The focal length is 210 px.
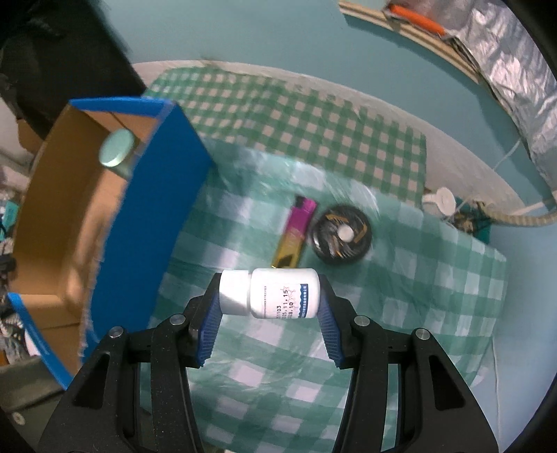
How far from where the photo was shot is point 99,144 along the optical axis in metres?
0.249

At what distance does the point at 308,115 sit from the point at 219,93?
347 millimetres

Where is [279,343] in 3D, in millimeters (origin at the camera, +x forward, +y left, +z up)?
(198, -10, -121)

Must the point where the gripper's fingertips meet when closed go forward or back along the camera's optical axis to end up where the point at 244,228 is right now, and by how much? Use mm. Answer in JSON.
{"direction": "forward", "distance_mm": 94}

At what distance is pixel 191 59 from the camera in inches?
25.90

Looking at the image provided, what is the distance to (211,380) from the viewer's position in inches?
7.52

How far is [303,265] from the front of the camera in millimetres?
213

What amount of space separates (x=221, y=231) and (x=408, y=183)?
0.598 metres

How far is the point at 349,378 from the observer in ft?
0.600

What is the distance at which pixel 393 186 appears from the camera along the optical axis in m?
0.561

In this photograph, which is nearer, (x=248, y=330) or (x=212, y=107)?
(x=248, y=330)

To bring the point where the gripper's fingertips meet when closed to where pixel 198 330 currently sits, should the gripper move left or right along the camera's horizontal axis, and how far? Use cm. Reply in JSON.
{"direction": "left", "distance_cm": 2.8}

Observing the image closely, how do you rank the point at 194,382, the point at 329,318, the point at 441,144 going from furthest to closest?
1. the point at 441,144
2. the point at 194,382
3. the point at 329,318

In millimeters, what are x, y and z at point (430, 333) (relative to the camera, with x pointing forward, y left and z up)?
(60, -64, -43)

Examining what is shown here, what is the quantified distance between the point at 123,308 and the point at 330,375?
221 millimetres

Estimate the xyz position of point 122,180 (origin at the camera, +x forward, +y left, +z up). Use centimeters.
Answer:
(24.6, 20.8, 6.3)

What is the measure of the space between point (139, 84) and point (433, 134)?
143.4 centimetres

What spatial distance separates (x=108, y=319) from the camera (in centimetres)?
13.1

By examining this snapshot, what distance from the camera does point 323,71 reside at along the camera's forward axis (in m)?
0.555

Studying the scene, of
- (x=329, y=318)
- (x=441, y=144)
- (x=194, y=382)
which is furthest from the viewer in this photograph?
(x=441, y=144)

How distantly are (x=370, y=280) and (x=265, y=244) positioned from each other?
0.118m

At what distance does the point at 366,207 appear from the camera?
0.219m

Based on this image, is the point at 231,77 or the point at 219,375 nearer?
the point at 219,375

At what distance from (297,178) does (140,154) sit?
160mm

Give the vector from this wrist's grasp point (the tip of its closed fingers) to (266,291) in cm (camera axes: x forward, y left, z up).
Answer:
(-3.0, 0.3, 0.5)

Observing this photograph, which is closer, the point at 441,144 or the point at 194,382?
the point at 194,382

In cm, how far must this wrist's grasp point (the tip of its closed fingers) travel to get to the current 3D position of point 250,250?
9.3
